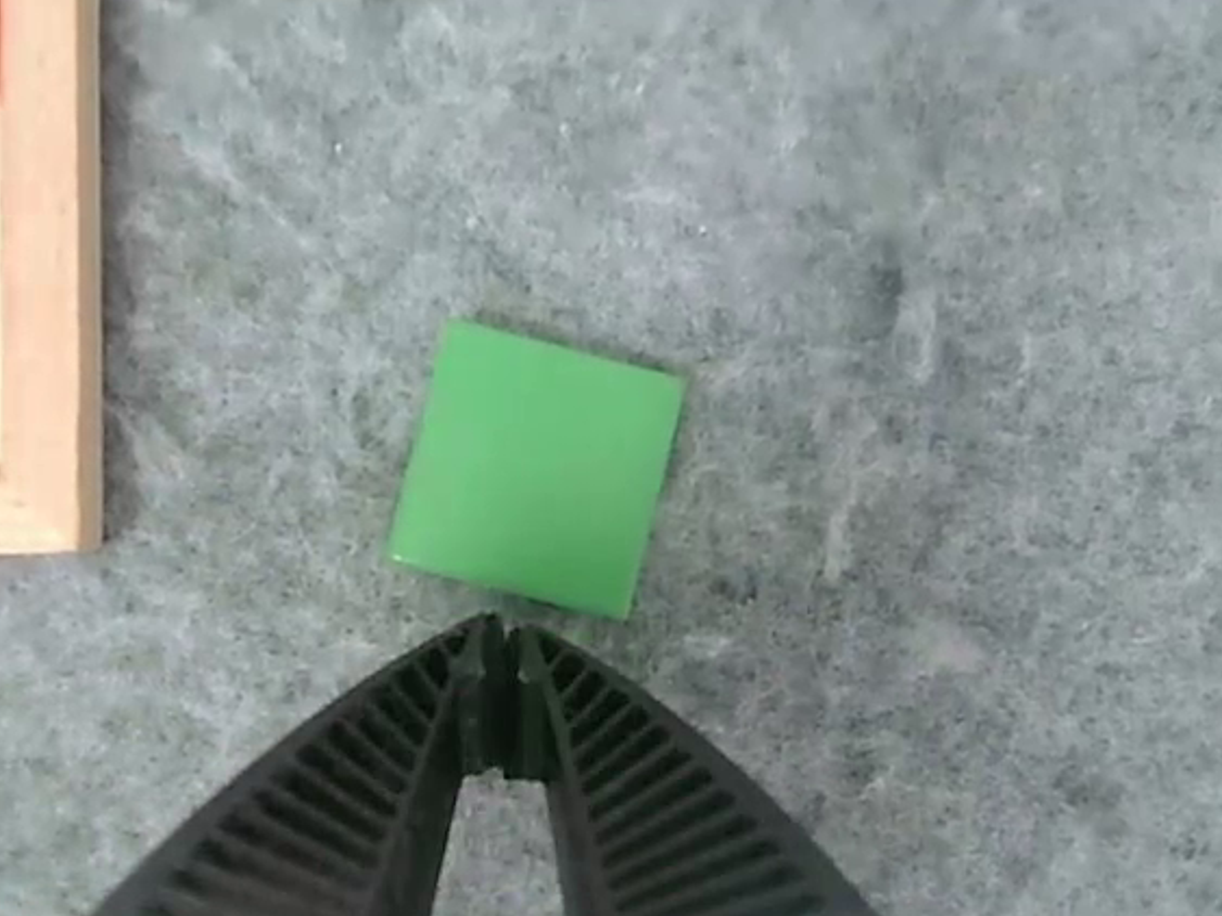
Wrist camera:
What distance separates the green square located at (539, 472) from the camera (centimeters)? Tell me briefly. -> That's 14.1 cm.
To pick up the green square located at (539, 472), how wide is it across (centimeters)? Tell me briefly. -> Looks like 3.6 cm.
